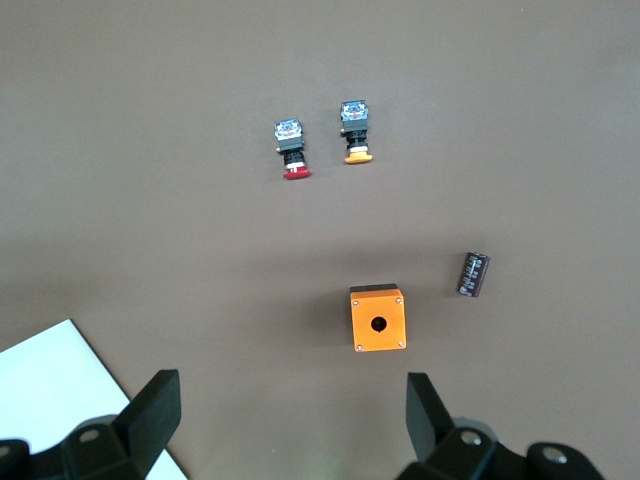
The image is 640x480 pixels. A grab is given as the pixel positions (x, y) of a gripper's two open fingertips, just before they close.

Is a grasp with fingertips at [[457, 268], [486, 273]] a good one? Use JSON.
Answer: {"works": true}

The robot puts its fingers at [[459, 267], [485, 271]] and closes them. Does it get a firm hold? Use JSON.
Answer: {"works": true}

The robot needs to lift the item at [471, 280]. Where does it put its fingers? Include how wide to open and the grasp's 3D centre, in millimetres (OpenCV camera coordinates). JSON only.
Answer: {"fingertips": [[456, 268], [486, 276]], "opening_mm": 47, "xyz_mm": [222, 46, 575]}

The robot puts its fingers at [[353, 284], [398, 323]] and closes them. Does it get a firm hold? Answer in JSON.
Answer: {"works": false, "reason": "finger_hits_object"}

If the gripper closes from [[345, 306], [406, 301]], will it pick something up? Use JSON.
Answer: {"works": true}

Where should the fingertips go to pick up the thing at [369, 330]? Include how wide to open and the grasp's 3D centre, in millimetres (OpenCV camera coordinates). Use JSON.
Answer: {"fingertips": [[345, 317], [407, 313]], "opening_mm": 90, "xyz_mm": [79, 108, 565]}

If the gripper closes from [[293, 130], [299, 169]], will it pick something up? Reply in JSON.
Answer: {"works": false, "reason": "too_narrow"}

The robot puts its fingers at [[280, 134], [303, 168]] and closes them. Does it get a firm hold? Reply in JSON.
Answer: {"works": false, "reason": "too_narrow"}

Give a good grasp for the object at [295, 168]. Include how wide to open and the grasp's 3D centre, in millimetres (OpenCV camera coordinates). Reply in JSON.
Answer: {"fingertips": [[272, 155], [312, 147]], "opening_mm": 58, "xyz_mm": [-44, -129, 554]}

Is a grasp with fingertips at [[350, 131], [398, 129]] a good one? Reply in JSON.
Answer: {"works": false, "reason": "finger_hits_object"}

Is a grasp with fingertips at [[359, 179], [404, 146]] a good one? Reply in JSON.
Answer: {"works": false, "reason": "misses"}

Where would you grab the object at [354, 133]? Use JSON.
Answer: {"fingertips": [[334, 136], [373, 130]]}

